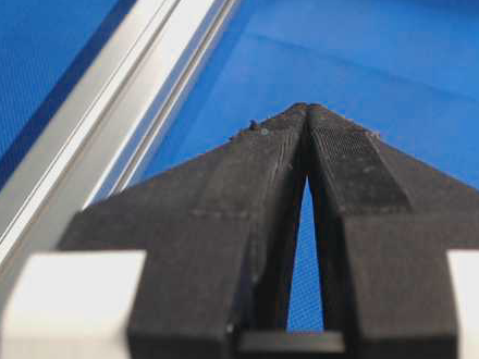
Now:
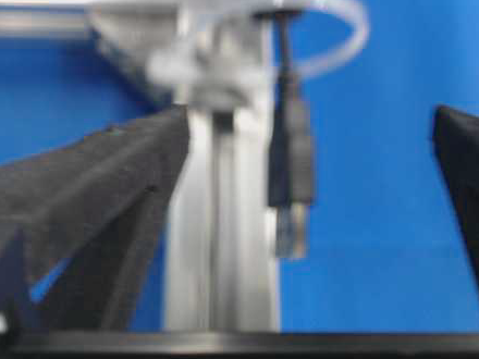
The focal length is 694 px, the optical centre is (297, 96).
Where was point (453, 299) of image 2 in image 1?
out of view
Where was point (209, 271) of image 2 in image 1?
out of view
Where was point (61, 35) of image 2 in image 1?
out of view
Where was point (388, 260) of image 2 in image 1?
out of view
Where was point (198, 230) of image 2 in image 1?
out of view
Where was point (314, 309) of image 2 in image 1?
out of view
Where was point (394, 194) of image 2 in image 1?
out of view
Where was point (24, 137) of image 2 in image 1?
out of view
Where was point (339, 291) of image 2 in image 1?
out of view
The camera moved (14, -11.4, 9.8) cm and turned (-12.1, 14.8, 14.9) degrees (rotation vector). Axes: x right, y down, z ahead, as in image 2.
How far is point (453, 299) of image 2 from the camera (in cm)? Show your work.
In image 1: out of view, so can't triangulate
Depth ~ 22.0 cm
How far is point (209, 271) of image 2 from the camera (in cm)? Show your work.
In image 1: out of view, so can't triangulate
Depth ~ 19.1 cm
